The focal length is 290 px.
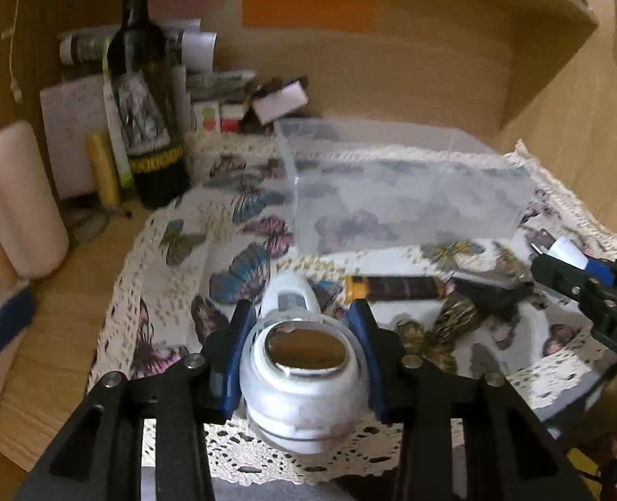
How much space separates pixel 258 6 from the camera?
304mm

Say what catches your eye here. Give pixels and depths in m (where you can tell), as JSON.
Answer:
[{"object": "wine bottle", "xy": [146, 112], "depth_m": 0.226}, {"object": "butterfly cloth", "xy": [220, 233], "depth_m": 0.252}, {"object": "pink mug", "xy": [16, 209]}]

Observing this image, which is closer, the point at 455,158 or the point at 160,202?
the point at 160,202

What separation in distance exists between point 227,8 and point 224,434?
49.7cm

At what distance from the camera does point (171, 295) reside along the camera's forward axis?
0.188 m

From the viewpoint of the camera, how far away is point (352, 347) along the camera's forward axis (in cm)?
9.1

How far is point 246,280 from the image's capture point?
21.1cm

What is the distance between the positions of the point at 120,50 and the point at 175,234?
200mm

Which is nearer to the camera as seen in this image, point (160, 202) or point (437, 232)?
point (437, 232)

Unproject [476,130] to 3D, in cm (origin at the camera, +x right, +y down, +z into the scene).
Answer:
(35.0, -24.2, 47.5)

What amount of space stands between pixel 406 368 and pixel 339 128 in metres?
0.306

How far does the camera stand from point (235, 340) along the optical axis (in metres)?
0.088

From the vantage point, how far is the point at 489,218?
24.5cm

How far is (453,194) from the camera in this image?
217 mm

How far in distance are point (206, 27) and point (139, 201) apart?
0.929 feet

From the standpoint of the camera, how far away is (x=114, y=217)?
0.284 m

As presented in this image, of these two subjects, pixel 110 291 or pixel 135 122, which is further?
pixel 135 122

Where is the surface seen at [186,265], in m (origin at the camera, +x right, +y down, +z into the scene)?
(-0.098, 0.013, 0.216)
